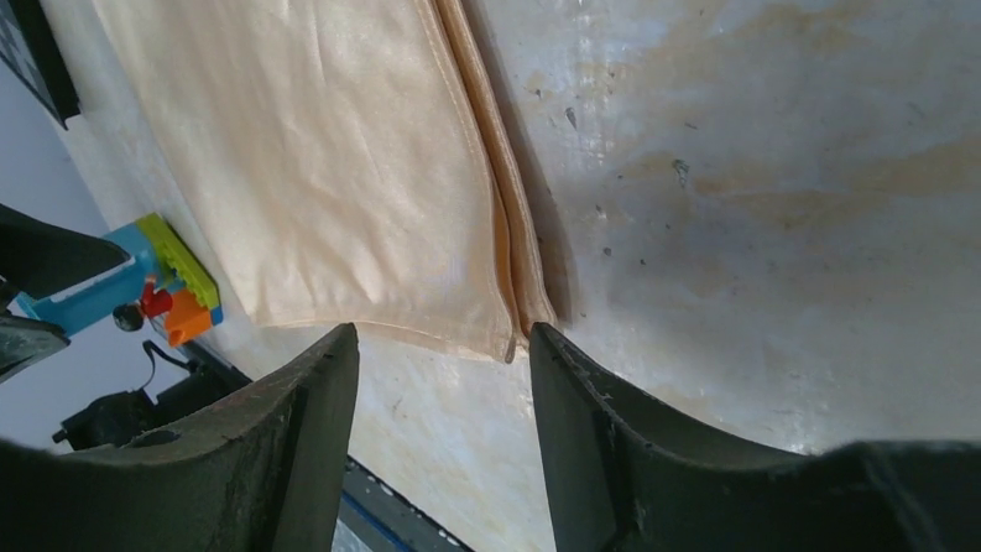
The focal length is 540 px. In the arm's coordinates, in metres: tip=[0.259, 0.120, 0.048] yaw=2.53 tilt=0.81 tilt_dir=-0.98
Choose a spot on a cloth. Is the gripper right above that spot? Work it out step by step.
Cloth: pixel (302, 63)
Where the gripper would land: (513, 284)
Gap right in the image ~ -0.104 m
Gap up in the image ~ 0.048 m
Image right, in the arm's axes = (cos(yaw), sin(yaw)) = (cos(2.53), sin(2.53)) = (-0.819, 0.574)
Image up, in the arm's axes = (-sin(yaw), cos(yaw)) = (-0.574, -0.819)
Move = gap right * image right + gap up * image up = -0.104 * (-0.819, 0.574) + 0.048 * (-0.574, -0.819) = (0.058, -0.099) m
Goal = tip + move = (0.259, 0.120) + (0.058, -0.099) = (0.317, 0.021) m
Length of the move = sqrt(0.058**2 + (-0.099)**2) = 0.115 m
Lined up (within 0.02 m)? 0.115 >= 0.02, so no
